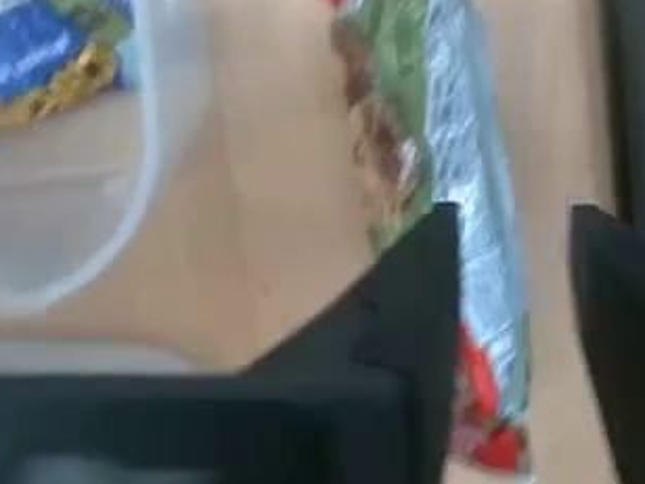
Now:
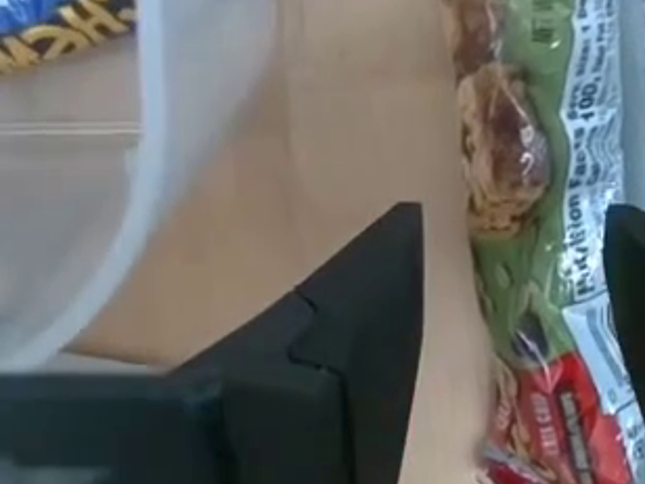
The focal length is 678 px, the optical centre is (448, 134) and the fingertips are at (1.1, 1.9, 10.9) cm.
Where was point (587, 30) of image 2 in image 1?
[438, 67]
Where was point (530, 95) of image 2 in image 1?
[402, 114]
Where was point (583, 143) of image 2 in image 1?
[445, 149]
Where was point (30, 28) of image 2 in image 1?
[27, 94]
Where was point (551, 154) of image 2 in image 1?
[421, 157]
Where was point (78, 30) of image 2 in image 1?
[61, 94]
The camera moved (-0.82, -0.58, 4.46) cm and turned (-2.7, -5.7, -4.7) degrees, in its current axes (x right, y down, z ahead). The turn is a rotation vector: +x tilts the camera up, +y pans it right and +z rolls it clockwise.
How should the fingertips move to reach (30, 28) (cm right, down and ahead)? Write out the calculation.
Same point in image 1: (27, 94)
Lens distortion: small
Without the rotation = (27, 94) rotated by (2.7, 5.7, 4.7) degrees = (119, 35)
Parallax in x = 119 - 30 = 89 px
Pixels from centre = 119 - 448 = -329 px
Depth = (focal length × move right - pixels from centre × move ahead) / parallax = (678 × (-0.82) - (-329) × 4.46) / 89 = (-555.96 - (-1467.34)) / 89 = 911.38 / 89 = 10.2 cm
Right of the camera = (x - centre x) × depth / focal length = (30 - 448) × 10.2 / 678 = -6.3 cm
Down from the camera = (y - centre y) × depth / focal length = (28 - 134) × 10.2 / 678 = -1.6 cm
Offset = (right, down, depth) - fingertips = (-6.3, -1.6, 10.2) - (1.1, 1.9, 10.9) = (-7.4, -3.5, -0.7) cm
Between the fingers? no
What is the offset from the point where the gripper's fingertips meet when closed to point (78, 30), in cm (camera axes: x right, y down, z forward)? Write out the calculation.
Same point in image 1: (61, 94)
Lens distortion: small
Without the rotation = (61, 94) rotated by (2.7, 5.7, 4.7) degrees = (150, 37)
Parallax in x = 150 - 78 = 72 px
Pixels from centre = 150 - 448 = -298 px
Depth = (focal length × move right - pixels from centre × move ahead) / parallax = (678 × (-0.82) - (-298) × 4.46) / 72 = (-555.96 - (-1329.08)) / 72 = 773.12 / 72 = 10.7 cm
Right of the camera = (x - centre x) × depth / focal length = (78 - 448) × 10.7 / 678 = -5.8 cm
Down from the camera = (y - centre y) × depth / focal length = (30 - 134) × 10.7 / 678 = -1.6 cm
Offset = (right, down, depth) - fingertips = (-5.8, -1.6, 10.7) - (1.1, 1.9, 10.9) = (-6.9, -3.5, -0.2) cm
Between the fingers? no
